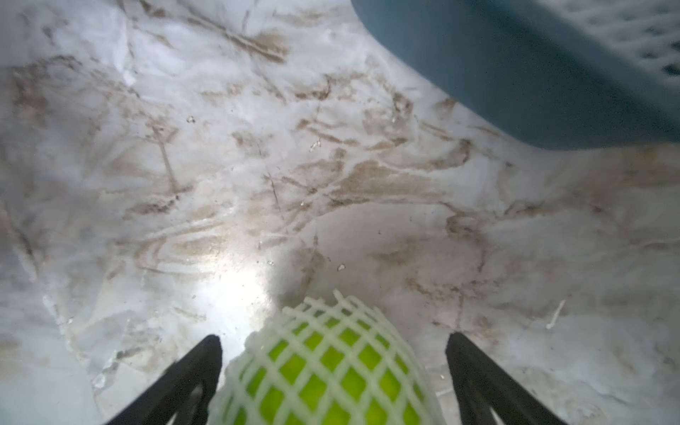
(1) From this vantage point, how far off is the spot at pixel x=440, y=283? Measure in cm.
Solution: Roughly 12 cm.
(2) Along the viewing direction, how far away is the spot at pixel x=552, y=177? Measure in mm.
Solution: It's roughly 114 mm from the lens.
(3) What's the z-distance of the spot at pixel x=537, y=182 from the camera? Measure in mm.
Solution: 114 mm from the camera.
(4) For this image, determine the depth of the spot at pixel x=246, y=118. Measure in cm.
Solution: 12 cm.
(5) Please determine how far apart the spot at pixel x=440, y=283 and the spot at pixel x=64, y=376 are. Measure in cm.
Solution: Straight line: 22 cm.
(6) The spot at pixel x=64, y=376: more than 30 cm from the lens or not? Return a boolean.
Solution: false
